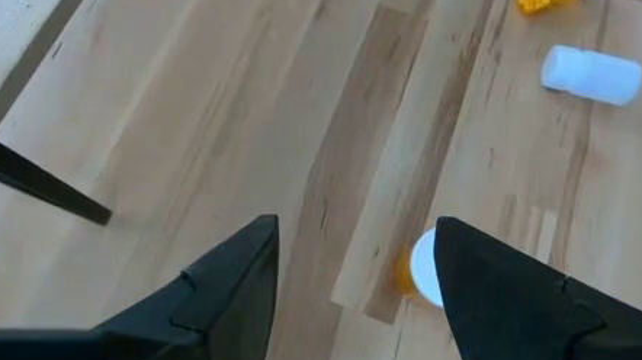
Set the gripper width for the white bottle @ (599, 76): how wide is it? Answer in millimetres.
33 millimeters

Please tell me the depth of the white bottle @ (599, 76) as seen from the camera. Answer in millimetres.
341 millimeters

